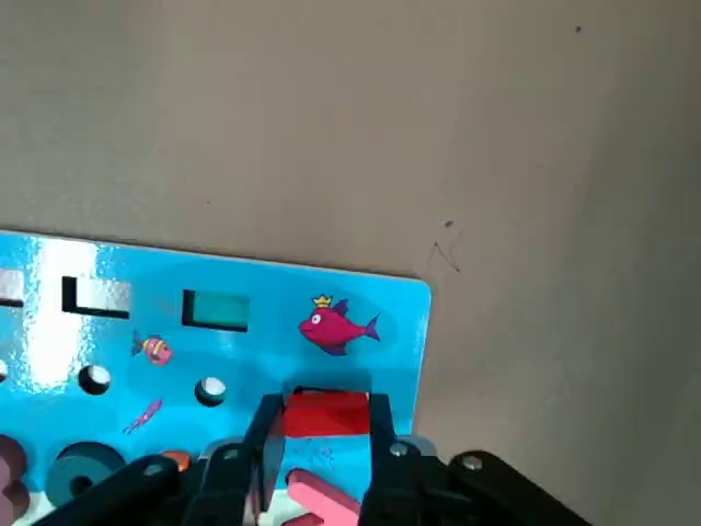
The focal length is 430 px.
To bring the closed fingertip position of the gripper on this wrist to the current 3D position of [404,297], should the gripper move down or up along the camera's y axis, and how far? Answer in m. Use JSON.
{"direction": "up", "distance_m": 0.041}

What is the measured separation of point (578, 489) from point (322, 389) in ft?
0.41

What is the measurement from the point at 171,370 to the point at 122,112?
0.10 m

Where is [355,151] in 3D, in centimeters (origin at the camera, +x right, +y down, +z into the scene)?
(0.1, -4.4, 16.6)

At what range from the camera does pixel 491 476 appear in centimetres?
9.6

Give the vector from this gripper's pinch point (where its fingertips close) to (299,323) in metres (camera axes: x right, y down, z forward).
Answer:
(-0.013, -0.031, 0.018)

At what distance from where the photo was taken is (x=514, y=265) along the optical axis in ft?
0.57

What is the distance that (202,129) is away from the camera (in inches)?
6.45

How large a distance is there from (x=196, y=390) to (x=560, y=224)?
166 mm

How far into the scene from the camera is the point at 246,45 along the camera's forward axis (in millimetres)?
159

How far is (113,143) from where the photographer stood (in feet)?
0.54

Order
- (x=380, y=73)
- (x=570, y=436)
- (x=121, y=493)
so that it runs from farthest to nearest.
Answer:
(x=570, y=436)
(x=380, y=73)
(x=121, y=493)

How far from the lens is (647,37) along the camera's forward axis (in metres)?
0.16

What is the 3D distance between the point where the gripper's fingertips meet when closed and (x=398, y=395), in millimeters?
37

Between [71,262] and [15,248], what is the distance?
0.073 ft

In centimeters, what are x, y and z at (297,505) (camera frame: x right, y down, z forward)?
(-2.4, 10.6, 18.6)

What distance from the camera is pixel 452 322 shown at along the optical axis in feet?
0.58

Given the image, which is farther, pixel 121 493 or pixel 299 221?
pixel 299 221

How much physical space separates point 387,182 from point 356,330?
0.200 ft

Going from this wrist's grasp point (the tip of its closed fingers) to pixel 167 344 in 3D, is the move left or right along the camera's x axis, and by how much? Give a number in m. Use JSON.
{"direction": "left", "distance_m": 0.068}

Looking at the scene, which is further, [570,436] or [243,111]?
[570,436]

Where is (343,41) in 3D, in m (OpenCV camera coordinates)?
(-0.003, -0.085, 0.160)

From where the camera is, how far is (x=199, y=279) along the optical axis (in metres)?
0.17

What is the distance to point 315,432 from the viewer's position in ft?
0.53

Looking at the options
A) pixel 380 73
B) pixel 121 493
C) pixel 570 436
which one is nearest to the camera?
pixel 121 493
